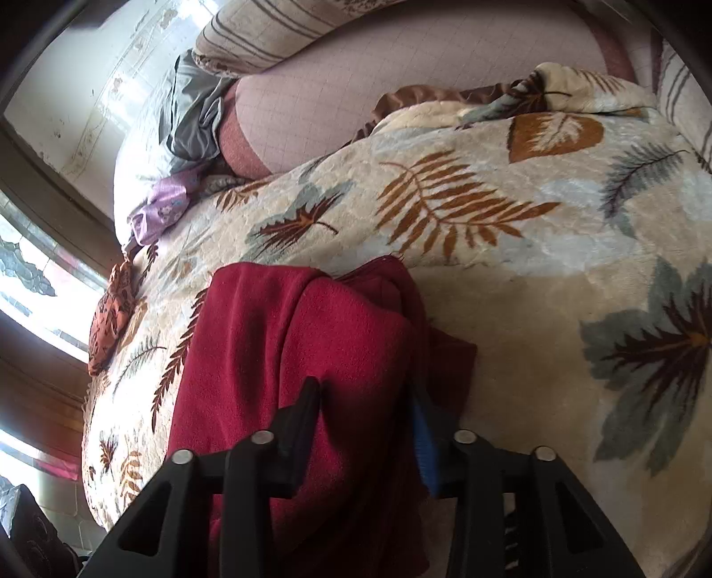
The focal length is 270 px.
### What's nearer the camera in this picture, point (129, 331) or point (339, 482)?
point (339, 482)

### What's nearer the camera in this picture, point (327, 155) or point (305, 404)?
point (305, 404)

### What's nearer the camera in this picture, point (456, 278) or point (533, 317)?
point (533, 317)

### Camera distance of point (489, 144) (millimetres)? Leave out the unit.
227

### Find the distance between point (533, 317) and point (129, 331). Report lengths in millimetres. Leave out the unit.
658

